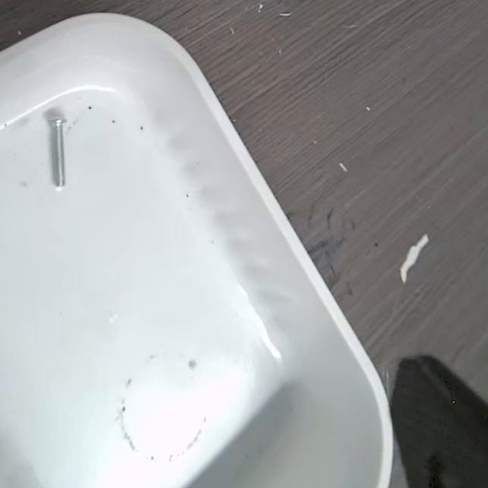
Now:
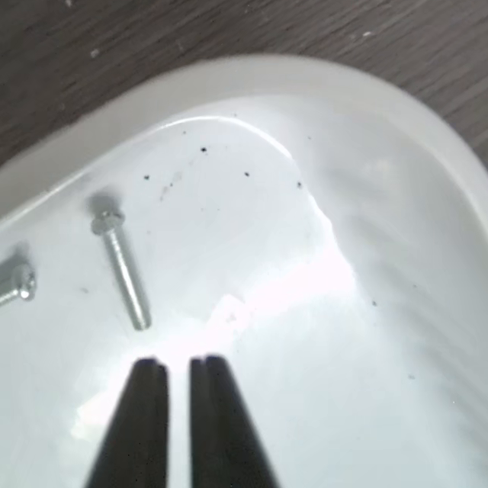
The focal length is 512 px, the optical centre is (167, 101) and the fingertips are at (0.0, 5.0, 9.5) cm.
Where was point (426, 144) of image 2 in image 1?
[191, 72]
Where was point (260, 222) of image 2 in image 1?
[122, 149]
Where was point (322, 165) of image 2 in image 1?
[151, 111]
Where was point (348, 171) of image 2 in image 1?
[163, 107]
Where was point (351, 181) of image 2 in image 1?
[165, 115]
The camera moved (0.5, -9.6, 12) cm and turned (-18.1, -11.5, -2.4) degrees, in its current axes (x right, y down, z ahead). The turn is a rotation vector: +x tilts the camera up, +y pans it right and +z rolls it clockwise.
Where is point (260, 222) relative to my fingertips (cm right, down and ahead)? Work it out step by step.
In image 1: (122, 149)
Lens distortion: small
With the camera's turn undone = (122, 149) rotated by (18.1, 11.5, 2.4) degrees = (228, -15)
Parallax in y = -15 - 222 = -237 px
Pixels from centre = -15 - 101 = -116 px
Depth = (focal length * move down - pixels from centre * move ahead) / parallax = (512 * (-9.6) - (-116) * 12) / (-237) = (-4915.2 - (-1392)) / (-237) = -3523.2 / (-237) = 14.9 cm
Right of the camera ~ 2.7 cm
Down from the camera ~ 3.3 cm
From the fingertips = (right, down, depth) - fingertips = (2.7, 3.3, 14.9) - (0.0, 5.0, 9.5) = (2.7, -1.7, 5.4) cm
Would closing now pinch that exact spot? no
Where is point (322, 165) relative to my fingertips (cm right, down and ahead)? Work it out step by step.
In image 1: (151, 111)
Lens distortion: small
With the camera's turn undone = (151, 111) rotated by (18.1, 11.5, 2.4) degrees = (260, -55)
Parallax in y = -55 - 165 = -220 px
Pixels from centre = -55 - 101 = -156 px
Depth = (focal length * move down - pixels from centre * move ahead) / parallax = (512 * (-9.6) - (-156) * 12) / (-220) = (-4915.2 - (-1872)) / (-220) = -3043.2 / (-220) = 13.8 cm
Right of the camera = (x - centre x) * depth / focal length = (322 - 167) * 13.8 / 512 = 4.2 cm
Down from the camera = (y - centre y) * depth / focal length = (165 - 101) * 13.8 / 512 = 1.7 cm
From the fingertips = (right, down, depth) - fingertips = (4.2, 1.7, 13.8) - (0.0, 5.0, 9.5) = (4.2, -3.3, 4.3) cm
Would closing now pinch that exact spot? no
